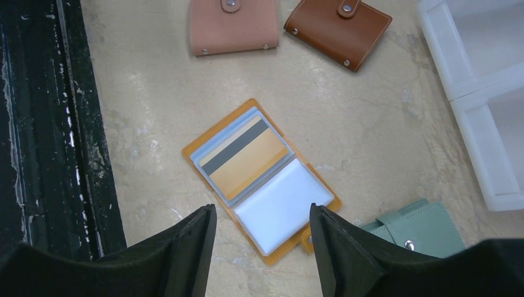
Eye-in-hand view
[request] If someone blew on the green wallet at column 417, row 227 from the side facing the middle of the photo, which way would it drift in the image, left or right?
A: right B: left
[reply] A
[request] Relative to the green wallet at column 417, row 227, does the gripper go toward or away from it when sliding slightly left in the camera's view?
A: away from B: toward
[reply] A
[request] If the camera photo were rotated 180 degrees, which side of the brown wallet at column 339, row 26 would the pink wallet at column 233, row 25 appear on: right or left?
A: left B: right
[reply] B
